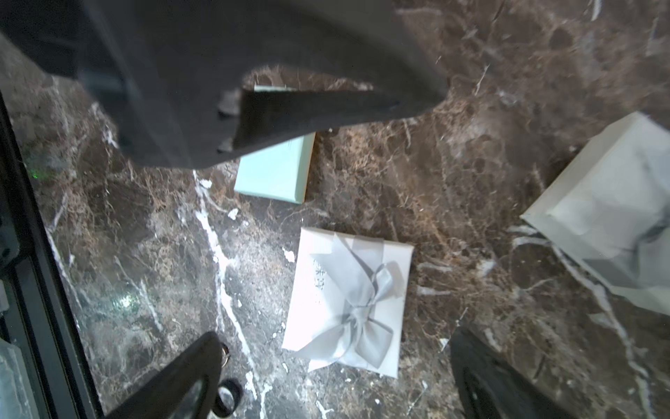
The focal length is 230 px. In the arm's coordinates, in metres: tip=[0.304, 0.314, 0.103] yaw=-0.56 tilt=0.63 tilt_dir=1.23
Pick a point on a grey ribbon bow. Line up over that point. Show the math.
Grey ribbon bow: at (348, 300)
Going straight down, the gripper lands at: (347, 310)
Error right in the image ≈ 0.001 m
Error up in the image ≈ 0.006 m
Image right, in the arm's axes = (cos(yaw), sin(yaw)) = (cos(-0.56), sin(-0.56)) = (0.847, -0.531)
Image up, in the arm's axes = (-sin(yaw), cos(yaw)) = (0.531, 0.847)
Move = error right * image right + error up * image up = 0.001 * (0.847, -0.531) + 0.006 * (0.531, 0.847) = (0.004, 0.005) m
Goal = tip + move = (0.304, 0.314) + (0.004, 0.005) = (0.308, 0.319) m
Distance to move = sqrt(0.004^2 + 0.005^2) = 0.006 m
Lined up before moving (within 0.02 m)? 0.006 < 0.02, so yes
